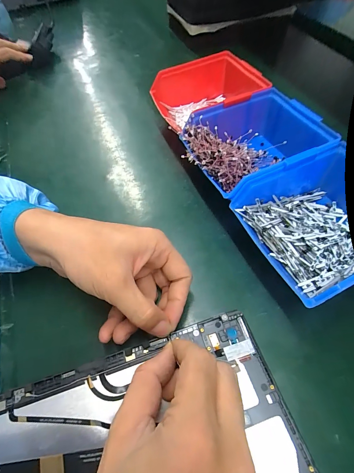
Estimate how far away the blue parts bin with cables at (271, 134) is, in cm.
30.2
